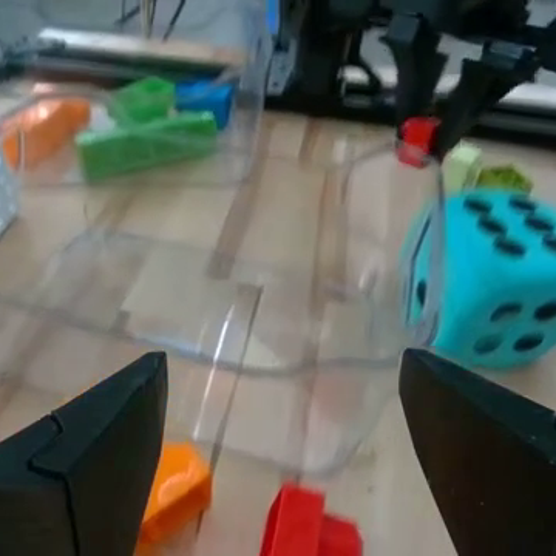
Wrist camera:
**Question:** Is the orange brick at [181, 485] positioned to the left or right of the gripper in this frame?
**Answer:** Left, I think.

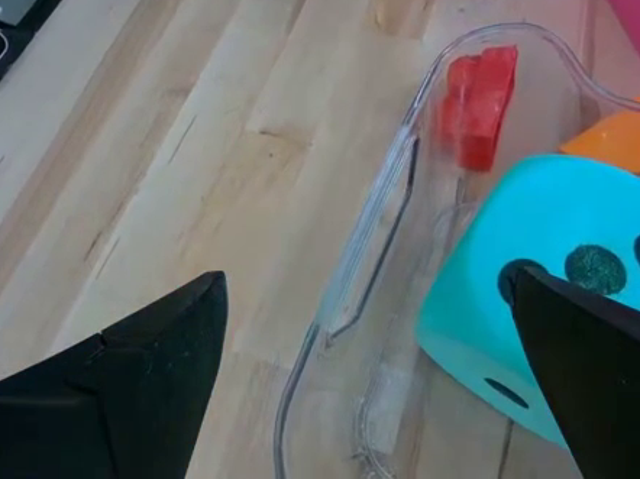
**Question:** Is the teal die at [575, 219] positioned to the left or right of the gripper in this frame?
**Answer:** Right, I think.

